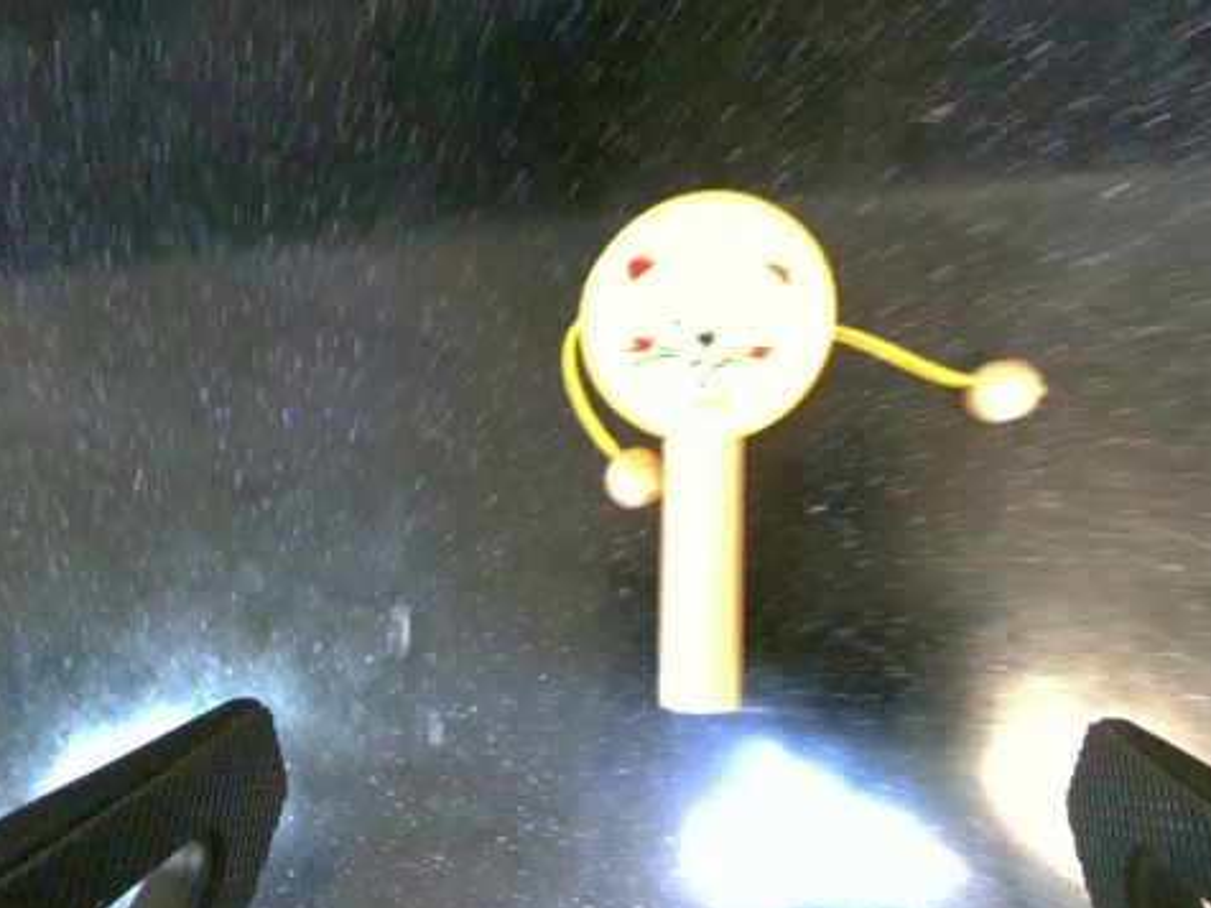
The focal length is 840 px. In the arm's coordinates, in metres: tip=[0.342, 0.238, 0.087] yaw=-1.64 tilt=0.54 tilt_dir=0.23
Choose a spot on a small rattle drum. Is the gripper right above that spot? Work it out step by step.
Small rattle drum: pixel (702, 511)
Where the gripper would land: (735, 634)
Error right in the picture ~ -0.007 m
Error up in the picture ~ 0.024 m
Picture right, in the arm's axes = (cos(yaw), sin(yaw)) = (cos(-1.64), sin(-1.64)) = (-0.069, -0.998)
Picture up, in the arm's axes = (-sin(yaw), cos(yaw)) = (0.998, -0.069)
Move = error right * picture right + error up * picture up = -0.007 * (-0.069, -0.998) + 0.024 * (0.998, -0.069) = (0.024, 0.005) m
Goal = tip + move = (0.342, 0.238) + (0.024, 0.005) = (0.366, 0.243) m
Length of the move = sqrt(0.024**2 + 0.005**2) = 0.025 m
Lined up (within 0.02 m)? 0.025 >= 0.02, so no
